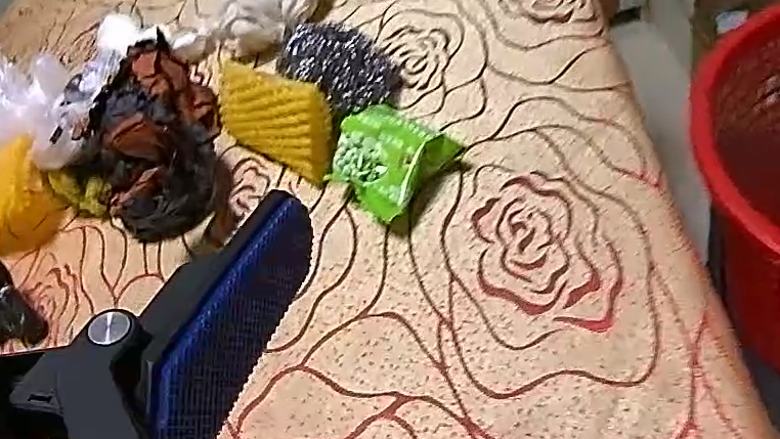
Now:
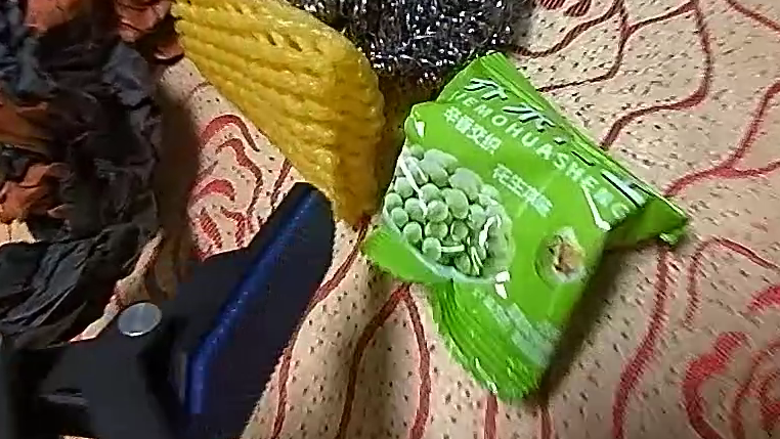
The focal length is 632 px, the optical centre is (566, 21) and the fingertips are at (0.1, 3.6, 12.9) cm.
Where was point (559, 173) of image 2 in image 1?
[405, 129]
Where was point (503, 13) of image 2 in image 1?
[384, 87]
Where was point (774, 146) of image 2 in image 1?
[515, 126]
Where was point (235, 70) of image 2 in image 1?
[255, 120]
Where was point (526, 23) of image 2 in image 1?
[397, 95]
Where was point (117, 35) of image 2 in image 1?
[183, 118]
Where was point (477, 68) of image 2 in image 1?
[372, 107]
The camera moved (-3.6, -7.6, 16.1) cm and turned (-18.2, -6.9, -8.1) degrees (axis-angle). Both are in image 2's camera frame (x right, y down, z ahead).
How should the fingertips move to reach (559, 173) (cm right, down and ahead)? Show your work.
Match in image 1: (405, 129)
Lens distortion: small
Corrected for the turn = (405, 129) rotated by (18.2, 6.9, 8.1) degrees = (485, -91)
Shift in y = -91 - 173 = -264 px
Pixels from centre = -91 - 21 = -112 px
Depth = (focal length * move down - pixels from centre * move ahead) / shift = (632 * (-7.6) - (-112) * 16.1) / (-264) = (-4803.2 - (-1803.2)) / (-264) = -3000 / (-264) = 11.4 cm
Right of the camera = (x - centre x) * depth / focal length = (559 - 566) * 11.4 / 632 = -0.1 cm
Down from the camera = (y - centre y) * depth / focal length = (173 - 21) * 11.4 / 632 = 2.7 cm
From the fingertips = (right, down, depth) - fingertips = (-0.1, 2.7, 11.4) - (0.1, 3.6, 12.9) = (-0.2, -0.9, -1.5) cm
If I closed now, would that point be between the fingertips? maybe
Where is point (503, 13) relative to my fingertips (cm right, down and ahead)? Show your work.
Match in image 1: (384, 87)
Lens distortion: small
Corrected for the turn = (384, 87) rotated by (18.2, 6.9, 8.1) degrees = (468, -136)
Shift in y = -136 - 13 = -149 px
Pixels from centre = -136 - 21 = -157 px
Depth = (focal length * move down - pixels from centre * move ahead) / shift = (632 * (-7.6) - (-157) * 16.1) / (-149) = (-4803.2 - (-2527.7)) / (-149) = -2275.5 / (-149) = 15.3 cm
Right of the camera = (x - centre x) * depth / focal length = (503 - 566) * 15.3 / 632 = -1.5 cm
Down from the camera = (y - centre y) * depth / focal length = (13 - 21) * 15.3 / 632 = -0.2 cm
From the fingertips = (right, down, depth) - fingertips = (-1.5, -0.2, 15.3) - (0.1, 3.6, 12.9) = (-1.6, -3.8, 2.4) cm
If I closed now, would that point be between the fingertips? no
